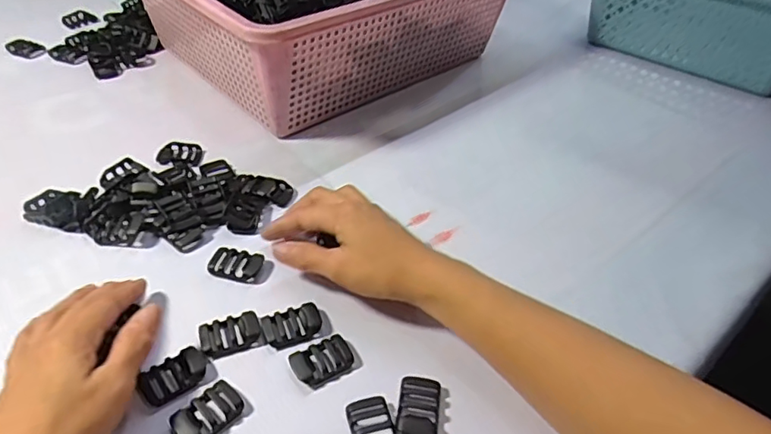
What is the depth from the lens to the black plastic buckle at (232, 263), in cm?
40.8
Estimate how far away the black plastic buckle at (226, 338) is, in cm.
36.0
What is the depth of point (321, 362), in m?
0.345
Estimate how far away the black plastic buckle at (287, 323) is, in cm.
36.8
